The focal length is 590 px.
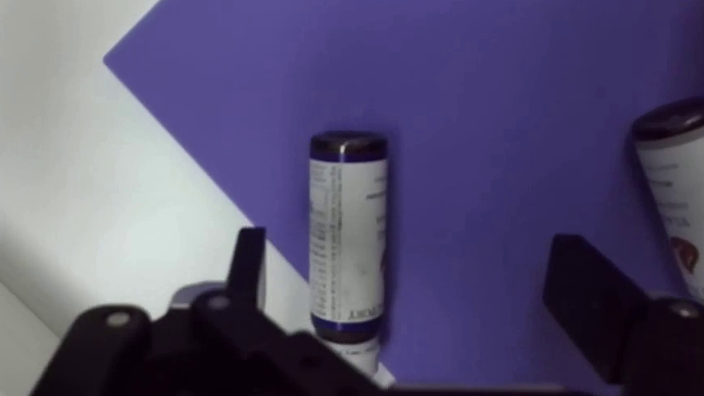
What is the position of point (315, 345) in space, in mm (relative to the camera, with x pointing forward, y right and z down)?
(97, -6, 24)

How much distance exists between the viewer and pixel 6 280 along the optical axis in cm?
20.5

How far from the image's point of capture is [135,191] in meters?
0.198

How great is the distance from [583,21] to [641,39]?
18 millimetres

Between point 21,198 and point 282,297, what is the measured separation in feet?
0.323

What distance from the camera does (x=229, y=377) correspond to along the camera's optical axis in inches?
4.08

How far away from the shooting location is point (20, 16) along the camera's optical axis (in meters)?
0.183

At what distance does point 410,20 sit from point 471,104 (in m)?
0.033

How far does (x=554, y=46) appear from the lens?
0.188m

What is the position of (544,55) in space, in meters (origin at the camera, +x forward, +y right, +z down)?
(0.188, 0.059, -0.044)

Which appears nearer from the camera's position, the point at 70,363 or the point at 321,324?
the point at 70,363

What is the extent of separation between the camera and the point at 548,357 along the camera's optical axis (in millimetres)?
213

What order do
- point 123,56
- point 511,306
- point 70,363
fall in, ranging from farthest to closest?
point 511,306 → point 123,56 → point 70,363

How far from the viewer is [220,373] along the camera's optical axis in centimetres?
11.1

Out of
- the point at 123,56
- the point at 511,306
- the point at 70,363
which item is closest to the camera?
the point at 70,363

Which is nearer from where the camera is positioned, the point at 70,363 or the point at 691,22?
the point at 70,363

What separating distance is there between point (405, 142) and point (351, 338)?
67 mm

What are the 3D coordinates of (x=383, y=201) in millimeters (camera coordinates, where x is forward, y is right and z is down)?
(188, 10, 1)

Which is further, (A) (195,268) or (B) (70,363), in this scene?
(A) (195,268)

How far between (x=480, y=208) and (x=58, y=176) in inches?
5.68

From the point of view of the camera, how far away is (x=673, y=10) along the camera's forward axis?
186mm

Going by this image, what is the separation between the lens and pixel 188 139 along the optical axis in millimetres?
192

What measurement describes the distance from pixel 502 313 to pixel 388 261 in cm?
4.4
